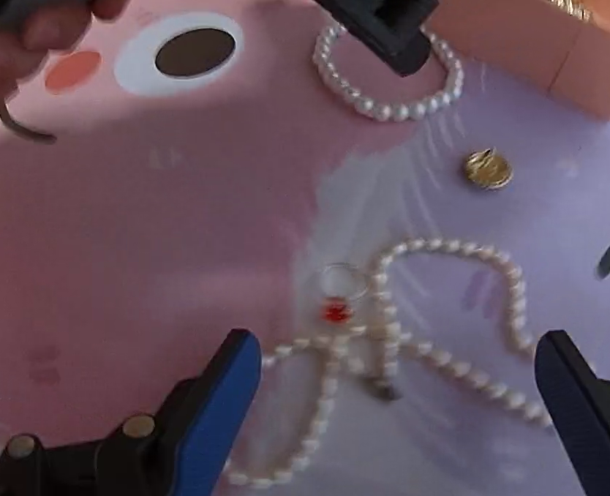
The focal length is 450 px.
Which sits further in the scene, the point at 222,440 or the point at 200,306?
the point at 200,306

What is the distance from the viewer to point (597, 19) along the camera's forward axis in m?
0.23

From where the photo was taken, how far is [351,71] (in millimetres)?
202

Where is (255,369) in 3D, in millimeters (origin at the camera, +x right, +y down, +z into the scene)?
(-14, 31, 114)

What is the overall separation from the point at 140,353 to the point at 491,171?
0.15 metres

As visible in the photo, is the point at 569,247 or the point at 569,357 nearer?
the point at 569,357

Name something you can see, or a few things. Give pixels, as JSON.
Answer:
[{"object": "pearl necklace", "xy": [441, 356]}]

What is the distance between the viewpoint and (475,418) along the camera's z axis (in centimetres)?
12.9

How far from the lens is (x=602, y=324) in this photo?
0.14 m

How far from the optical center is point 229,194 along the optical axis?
0.17 m

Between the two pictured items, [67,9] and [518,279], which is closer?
[67,9]

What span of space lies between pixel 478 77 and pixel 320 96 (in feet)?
0.27

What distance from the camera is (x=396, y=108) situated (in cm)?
18.9

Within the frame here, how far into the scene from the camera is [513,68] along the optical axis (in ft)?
0.66

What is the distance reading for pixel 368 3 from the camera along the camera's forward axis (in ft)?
0.34

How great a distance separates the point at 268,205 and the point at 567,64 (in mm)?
158

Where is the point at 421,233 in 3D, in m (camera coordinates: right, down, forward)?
(0.043, -0.005, 0.161)

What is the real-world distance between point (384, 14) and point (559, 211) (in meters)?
0.11
